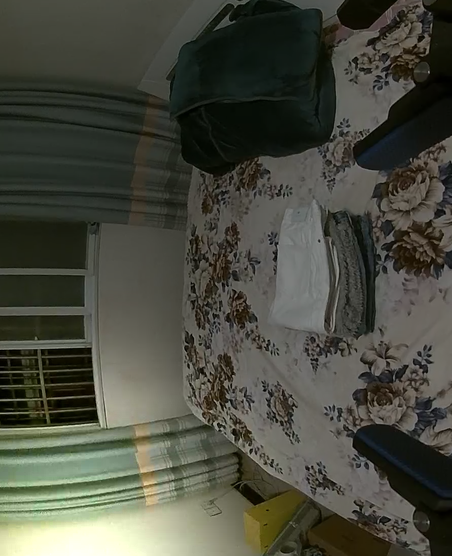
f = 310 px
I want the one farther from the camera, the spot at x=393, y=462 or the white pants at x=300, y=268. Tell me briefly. The white pants at x=300, y=268 sits farther back.
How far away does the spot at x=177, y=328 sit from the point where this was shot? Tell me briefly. Around 139.0 cm.
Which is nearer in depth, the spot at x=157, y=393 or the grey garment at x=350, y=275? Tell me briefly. The grey garment at x=350, y=275 is in front.
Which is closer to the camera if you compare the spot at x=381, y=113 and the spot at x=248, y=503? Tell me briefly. The spot at x=381, y=113 sits closer.
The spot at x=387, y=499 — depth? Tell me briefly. 42.8 cm.
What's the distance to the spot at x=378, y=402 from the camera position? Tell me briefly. Estimated at 48.2 cm.
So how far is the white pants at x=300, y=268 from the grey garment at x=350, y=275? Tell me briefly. They're about 8.6 cm apart.
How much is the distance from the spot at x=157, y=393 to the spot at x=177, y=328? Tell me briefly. Estimated: 32.3 cm.
